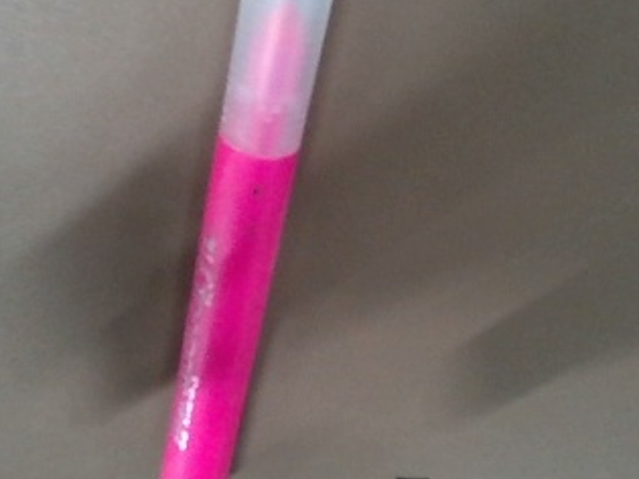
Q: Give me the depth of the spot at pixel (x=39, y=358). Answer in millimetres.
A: I'd say 178 mm.
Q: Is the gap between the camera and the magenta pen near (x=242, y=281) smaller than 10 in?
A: Yes
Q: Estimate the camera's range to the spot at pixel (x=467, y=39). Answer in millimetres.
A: Roughly 147 mm from the viewpoint.
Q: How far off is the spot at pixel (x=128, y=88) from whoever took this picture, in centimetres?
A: That's 14.8 cm.
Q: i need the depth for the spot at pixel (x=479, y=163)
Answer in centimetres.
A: It's roughly 15.9 cm from the lens.
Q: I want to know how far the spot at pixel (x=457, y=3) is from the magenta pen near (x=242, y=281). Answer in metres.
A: 0.067 m
